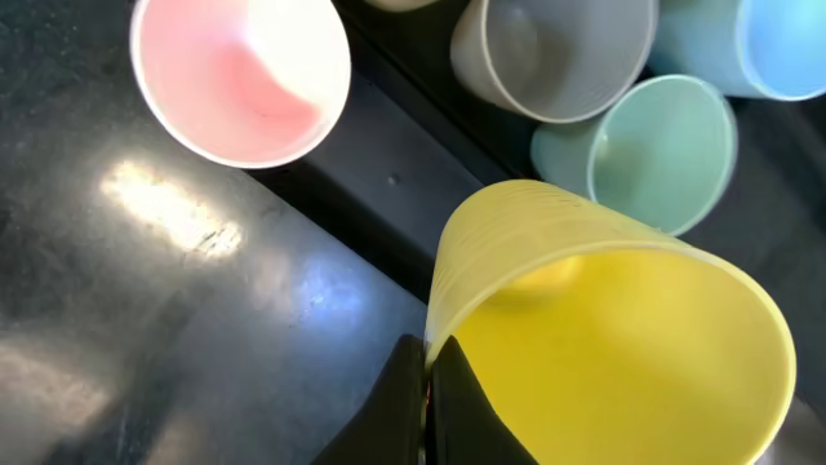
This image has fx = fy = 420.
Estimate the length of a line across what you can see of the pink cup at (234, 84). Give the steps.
Physical size ≈ 7.4 cm
Opposite edges: (138, 84), (349, 84)
Apparent size = 349 - 138 = 211 px
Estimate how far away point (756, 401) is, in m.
0.100
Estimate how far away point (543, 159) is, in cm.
25.4
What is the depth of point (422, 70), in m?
0.253
